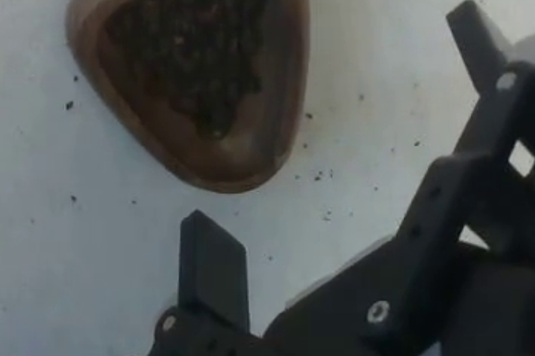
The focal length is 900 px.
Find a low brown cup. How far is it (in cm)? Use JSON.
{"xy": [234, 163], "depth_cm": 32.6}
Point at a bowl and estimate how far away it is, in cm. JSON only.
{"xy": [188, 32], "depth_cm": 29.6}
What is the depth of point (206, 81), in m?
0.31
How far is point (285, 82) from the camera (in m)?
0.30
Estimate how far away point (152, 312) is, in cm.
39.0
